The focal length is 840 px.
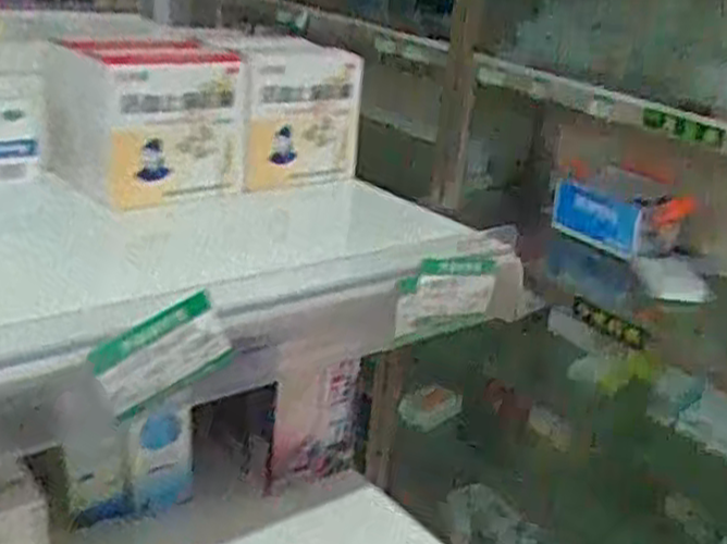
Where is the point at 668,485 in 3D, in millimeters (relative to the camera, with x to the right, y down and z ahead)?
(506, 354, 1400)

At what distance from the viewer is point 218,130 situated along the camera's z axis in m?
0.549

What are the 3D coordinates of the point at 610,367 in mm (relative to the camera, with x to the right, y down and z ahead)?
(447, 173, 1531)

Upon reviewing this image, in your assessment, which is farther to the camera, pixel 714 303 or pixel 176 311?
pixel 714 303

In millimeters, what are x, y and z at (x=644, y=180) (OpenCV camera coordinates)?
(581, -190, 1741)

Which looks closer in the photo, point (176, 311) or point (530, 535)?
point (176, 311)

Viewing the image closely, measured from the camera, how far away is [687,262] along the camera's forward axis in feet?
5.839

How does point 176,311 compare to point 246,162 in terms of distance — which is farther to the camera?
point 246,162

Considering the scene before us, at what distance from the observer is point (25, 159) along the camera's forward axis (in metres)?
0.547

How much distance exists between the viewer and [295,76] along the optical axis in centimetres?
69.5

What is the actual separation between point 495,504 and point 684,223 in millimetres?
696

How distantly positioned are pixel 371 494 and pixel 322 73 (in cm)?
33.8

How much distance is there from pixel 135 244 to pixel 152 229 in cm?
1.8

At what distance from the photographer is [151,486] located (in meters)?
0.629

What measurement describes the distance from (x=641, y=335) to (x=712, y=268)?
365 mm

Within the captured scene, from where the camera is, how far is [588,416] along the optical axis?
162.5 cm

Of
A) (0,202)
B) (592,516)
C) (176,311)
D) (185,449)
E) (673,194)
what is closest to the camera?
(176,311)

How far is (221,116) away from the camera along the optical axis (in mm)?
548

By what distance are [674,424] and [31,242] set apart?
4.275ft

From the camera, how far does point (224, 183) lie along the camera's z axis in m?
0.572

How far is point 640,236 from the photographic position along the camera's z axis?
1.752 m

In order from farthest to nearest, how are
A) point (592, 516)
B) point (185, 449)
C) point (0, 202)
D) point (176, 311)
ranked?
point (592, 516), point (185, 449), point (0, 202), point (176, 311)

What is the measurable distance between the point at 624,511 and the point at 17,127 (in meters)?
1.290
